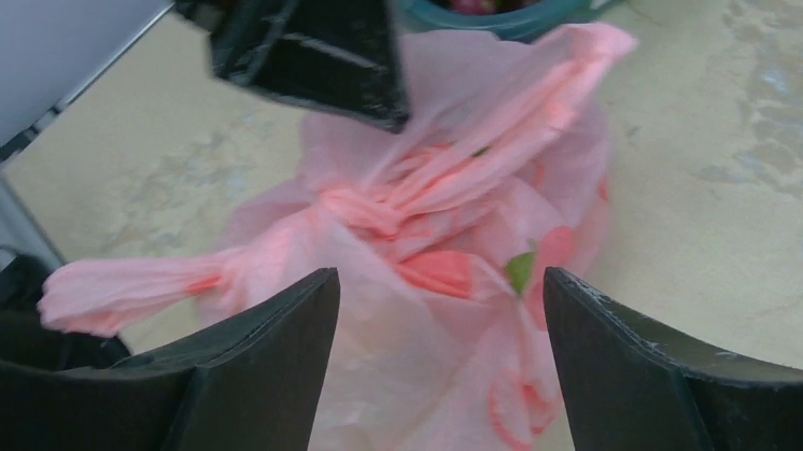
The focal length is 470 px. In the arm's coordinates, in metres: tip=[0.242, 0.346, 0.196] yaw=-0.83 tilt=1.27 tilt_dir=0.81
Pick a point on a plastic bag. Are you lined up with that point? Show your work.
Plastic bag: pixel (444, 208)
Going straight down, the gripper lands at: (473, 323)
Offset right in the picture ≈ -0.009 m
Offset up in the picture ≈ 0.048 m
Picture right, in the arm's axes = (cos(yaw), sin(yaw)) = (cos(-0.83), sin(-0.83)) = (0.675, -0.738)
Picture up, in the arm's axes = (-sin(yaw), cos(yaw)) = (0.738, 0.675)
Move = offset right × picture right + offset up × picture up = -0.009 × (0.675, -0.738) + 0.048 × (0.738, 0.675) = (0.029, 0.039) m
Goal = tip + move = (0.242, 0.346) + (0.029, 0.039) = (0.271, 0.385) m
Length of the move = √(0.029² + 0.039²) = 0.049 m
Lined up (within 0.02 m)? 0.049 ≥ 0.02, so no
